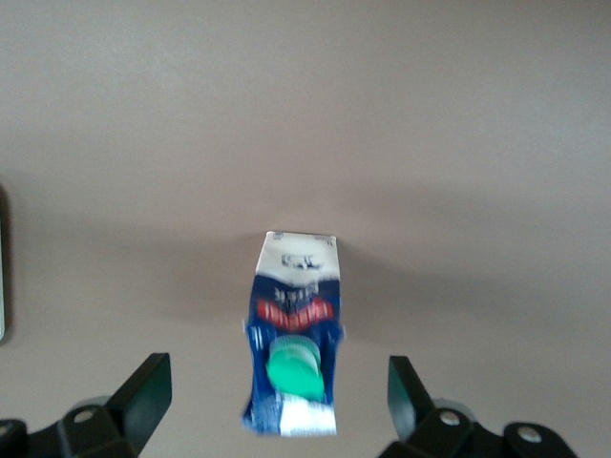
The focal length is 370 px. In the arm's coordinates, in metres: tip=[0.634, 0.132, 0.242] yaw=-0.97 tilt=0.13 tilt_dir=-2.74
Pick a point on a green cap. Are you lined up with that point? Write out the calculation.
Green cap: at (294, 370)
Where the gripper would land: (300, 240)
Error right in the image ≈ 0.002 m
Error up in the image ≈ -0.032 m
Image right, in the arm's axes = (cos(yaw), sin(yaw)) = (cos(-0.97), sin(-0.97)) = (0.565, -0.825)
Image up, in the arm's axes = (-sin(yaw), cos(yaw)) = (0.825, 0.565)
Move = error right × image right + error up × image up = 0.002 × (0.565, -0.825) + (-0.032) × (0.825, 0.565) = (-0.025, -0.020) m
Target = tip + move = (0.634, 0.132) + (-0.025, -0.020) = (0.609, 0.112) m
Length of the move = √((-0.025)² + (-0.020)²) = 0.032 m
Lined up (within 0.02 m)? 0.032 ≥ 0.02, so no
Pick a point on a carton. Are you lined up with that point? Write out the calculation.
Carton: at (291, 325)
Where the gripper would land: (300, 240)
Error right in the image ≈ -0.001 m
Error up in the image ≈ -0.016 m
Image right, in the arm's axes = (cos(yaw), sin(yaw)) = (cos(-0.97), sin(-0.97)) = (0.565, -0.825)
Image up, in the arm's axes = (-sin(yaw), cos(yaw)) = (0.825, 0.565)
Move = error right × image right + error up × image up = -0.001 × (0.565, -0.825) + (-0.016) × (0.825, 0.565) = (-0.014, -0.008) m
Target = tip + move = (0.634, 0.132) + (-0.014, -0.008) = (0.620, 0.124) m
Length of the move = √((-0.014)² + (-0.008)²) = 0.016 m
Lined up (within 0.02 m)? 0.016 < 0.02, so yes
